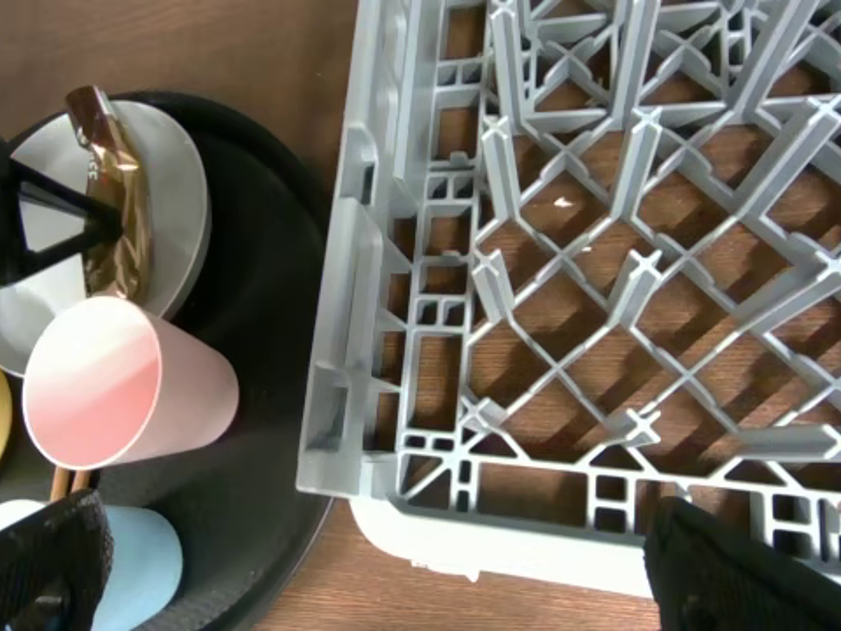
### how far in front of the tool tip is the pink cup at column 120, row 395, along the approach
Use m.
Still 0.166 m.

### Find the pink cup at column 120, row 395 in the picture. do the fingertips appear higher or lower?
In the picture, the fingertips appear lower than the pink cup at column 120, row 395.

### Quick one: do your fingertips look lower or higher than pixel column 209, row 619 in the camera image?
The fingertips are higher in the camera image.

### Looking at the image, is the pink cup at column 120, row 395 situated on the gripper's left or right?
I'm going with left.

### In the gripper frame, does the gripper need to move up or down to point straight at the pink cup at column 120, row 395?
Move down.

